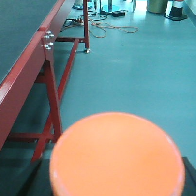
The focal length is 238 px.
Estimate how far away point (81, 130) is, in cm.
9.8
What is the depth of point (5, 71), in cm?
70.6
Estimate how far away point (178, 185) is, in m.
0.081
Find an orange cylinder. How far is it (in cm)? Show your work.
Location: (117, 167)
Endpoints: (49, 172), (185, 172)
Span in the image = 185 - 49 = 136 px
True span ≈ 4.8 cm
Depth = focal length * true span / span in the image = 238 * 4.8 / 136 = 8.4 cm
